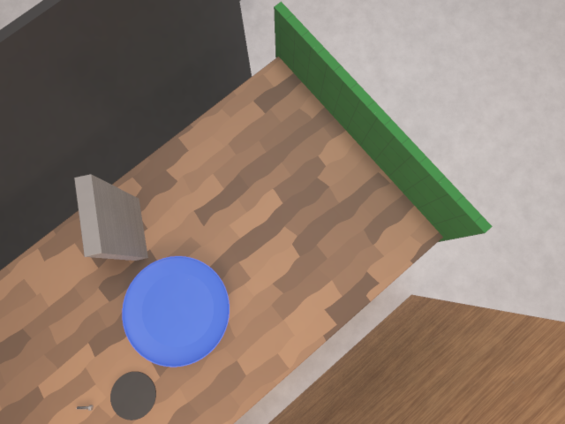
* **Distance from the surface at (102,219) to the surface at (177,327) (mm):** 302
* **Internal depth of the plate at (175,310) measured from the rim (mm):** 15
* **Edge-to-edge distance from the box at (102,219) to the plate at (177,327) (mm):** 19
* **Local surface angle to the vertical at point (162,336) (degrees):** 90
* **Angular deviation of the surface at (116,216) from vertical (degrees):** 0
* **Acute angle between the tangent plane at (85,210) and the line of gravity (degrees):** 90
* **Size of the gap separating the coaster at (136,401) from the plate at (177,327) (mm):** 37
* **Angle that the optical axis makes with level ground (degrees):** 81
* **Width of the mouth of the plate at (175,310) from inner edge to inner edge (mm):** 233
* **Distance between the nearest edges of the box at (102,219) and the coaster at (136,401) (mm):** 241
